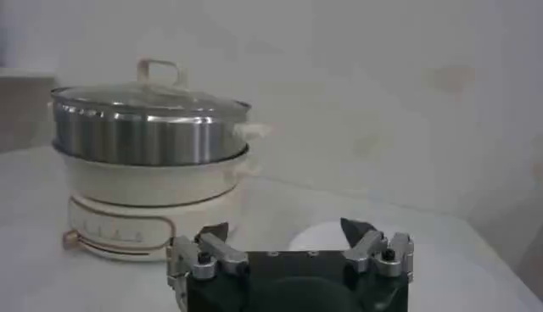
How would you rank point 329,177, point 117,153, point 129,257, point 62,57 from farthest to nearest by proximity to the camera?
point 62,57 → point 329,177 → point 129,257 → point 117,153

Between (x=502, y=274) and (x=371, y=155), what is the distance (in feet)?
1.11

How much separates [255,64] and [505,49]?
547 millimetres

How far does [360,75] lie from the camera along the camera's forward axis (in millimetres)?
652

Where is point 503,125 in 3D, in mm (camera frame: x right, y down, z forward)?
(509, -75, 604)

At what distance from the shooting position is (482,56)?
582 mm

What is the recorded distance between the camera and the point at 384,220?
0.61m

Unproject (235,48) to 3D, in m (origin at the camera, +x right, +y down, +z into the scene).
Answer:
(-0.098, -0.287, 0.713)

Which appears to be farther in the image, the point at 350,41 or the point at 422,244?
the point at 350,41

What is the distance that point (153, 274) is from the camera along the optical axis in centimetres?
37.6

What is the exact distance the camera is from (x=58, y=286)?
0.34m

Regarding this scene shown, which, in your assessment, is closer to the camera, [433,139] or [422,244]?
[422,244]

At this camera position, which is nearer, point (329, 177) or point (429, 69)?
point (429, 69)

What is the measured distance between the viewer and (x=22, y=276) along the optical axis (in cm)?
34.7

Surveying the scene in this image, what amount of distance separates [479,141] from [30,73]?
1.24m

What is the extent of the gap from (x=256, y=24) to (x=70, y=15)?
56.8cm

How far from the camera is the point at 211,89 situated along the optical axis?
761 millimetres

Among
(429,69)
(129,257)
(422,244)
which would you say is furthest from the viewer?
(429,69)

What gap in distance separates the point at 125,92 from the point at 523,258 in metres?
0.92

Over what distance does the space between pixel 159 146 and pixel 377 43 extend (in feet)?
1.75

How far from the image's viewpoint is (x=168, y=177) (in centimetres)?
35.9

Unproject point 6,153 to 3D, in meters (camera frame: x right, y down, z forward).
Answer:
(-0.721, -0.017, 0.738)

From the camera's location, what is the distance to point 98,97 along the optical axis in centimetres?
34.5
